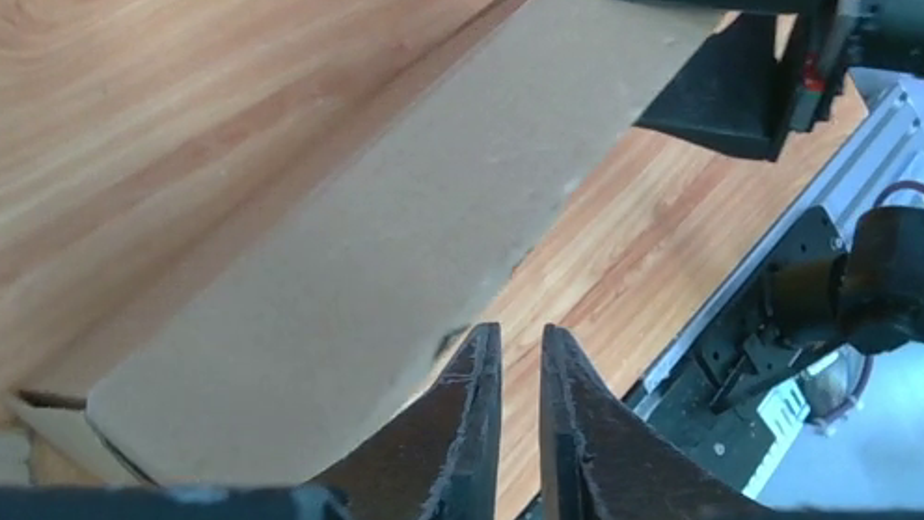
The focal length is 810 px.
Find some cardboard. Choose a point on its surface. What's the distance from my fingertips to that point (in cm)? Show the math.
Where the fingertips would meet: pixel (519, 339), depth ≈ 14.9 cm
Cardboard: pixel (317, 301), depth ≈ 23.2 cm
Forward = object depth − fingertip depth = 23.2 − 14.9 = 8.3 cm
Right of the fingertips ≈ -5.9 cm
Down from the fingertips ≈ -0.1 cm
Total distance = √(forward² + right² + down²) = √(8.3² + (-5.9)² + (-0.1)²) = 10.2 cm
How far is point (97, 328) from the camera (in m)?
0.356
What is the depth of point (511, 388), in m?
0.480
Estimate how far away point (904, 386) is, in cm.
71.0
